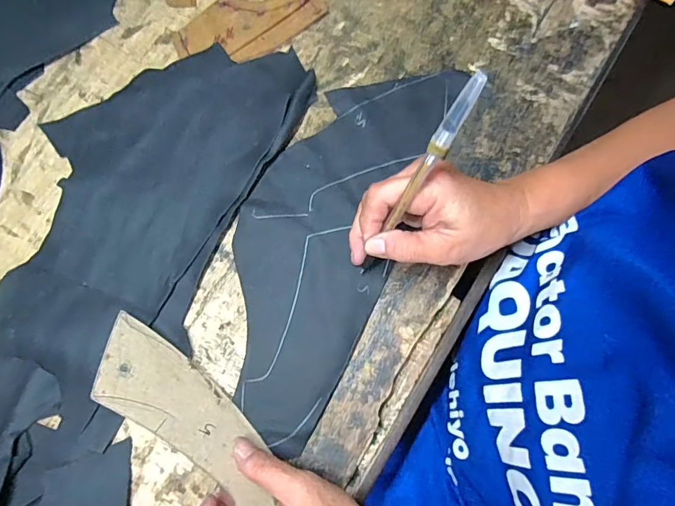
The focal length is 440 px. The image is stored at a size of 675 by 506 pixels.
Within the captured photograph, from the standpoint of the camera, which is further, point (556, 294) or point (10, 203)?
point (10, 203)

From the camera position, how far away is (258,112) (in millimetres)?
352

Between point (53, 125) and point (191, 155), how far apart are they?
0.134 meters

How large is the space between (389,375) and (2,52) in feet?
1.425

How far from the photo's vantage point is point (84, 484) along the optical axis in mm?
296

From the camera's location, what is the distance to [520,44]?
1.220ft

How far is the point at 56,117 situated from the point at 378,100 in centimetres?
28.0

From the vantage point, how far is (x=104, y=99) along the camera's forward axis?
1.243ft

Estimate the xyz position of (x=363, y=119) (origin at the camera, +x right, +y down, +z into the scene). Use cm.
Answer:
(2.1, -11.0, 35.9)

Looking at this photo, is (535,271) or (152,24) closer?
(535,271)

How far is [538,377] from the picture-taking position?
26.3 centimetres

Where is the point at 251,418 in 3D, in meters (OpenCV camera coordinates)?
(-0.061, 0.117, 0.307)

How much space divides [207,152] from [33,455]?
0.251m

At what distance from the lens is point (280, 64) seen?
37.2cm

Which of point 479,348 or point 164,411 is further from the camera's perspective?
point 479,348

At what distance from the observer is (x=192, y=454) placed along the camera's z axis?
27.1 centimetres

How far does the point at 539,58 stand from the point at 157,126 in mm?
324

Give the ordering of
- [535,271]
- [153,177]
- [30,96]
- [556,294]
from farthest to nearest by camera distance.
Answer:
[30,96], [153,177], [535,271], [556,294]

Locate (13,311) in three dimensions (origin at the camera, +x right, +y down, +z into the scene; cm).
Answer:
(-24.7, 4.4, 32.9)

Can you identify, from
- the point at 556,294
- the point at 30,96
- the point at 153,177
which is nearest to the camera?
the point at 556,294

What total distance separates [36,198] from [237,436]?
25.8 cm

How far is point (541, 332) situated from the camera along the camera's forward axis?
0.890 feet

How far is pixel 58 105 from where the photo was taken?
1.242 feet
